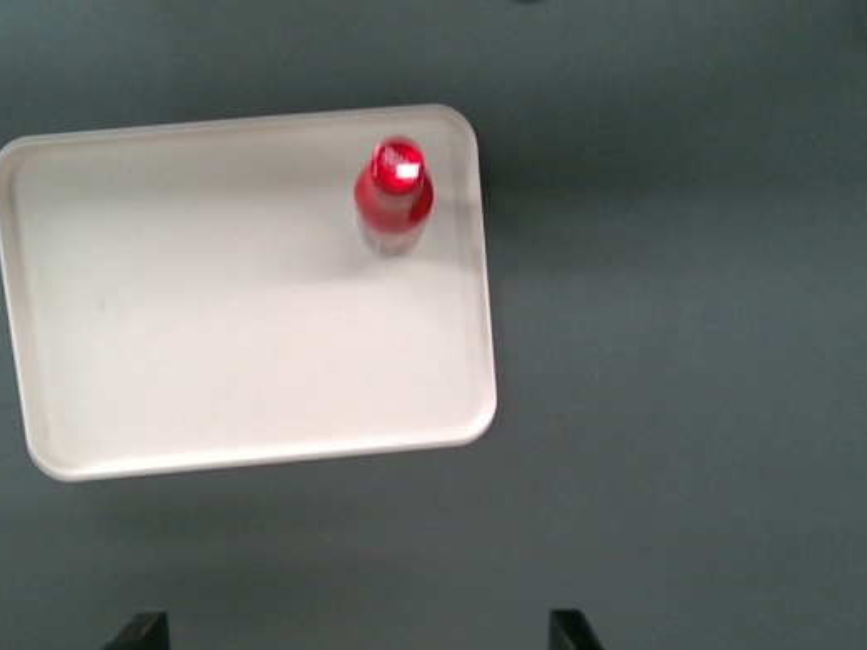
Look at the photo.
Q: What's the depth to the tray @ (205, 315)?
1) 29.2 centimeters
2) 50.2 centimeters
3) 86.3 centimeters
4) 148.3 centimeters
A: 2
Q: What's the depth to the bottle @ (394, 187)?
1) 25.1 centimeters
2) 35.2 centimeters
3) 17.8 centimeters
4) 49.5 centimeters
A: 2
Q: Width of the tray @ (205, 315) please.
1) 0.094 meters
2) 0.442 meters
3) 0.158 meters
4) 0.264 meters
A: 4
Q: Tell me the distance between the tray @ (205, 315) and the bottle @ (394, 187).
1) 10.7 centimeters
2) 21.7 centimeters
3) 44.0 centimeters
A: 2
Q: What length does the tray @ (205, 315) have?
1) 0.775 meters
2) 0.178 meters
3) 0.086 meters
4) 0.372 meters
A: 4
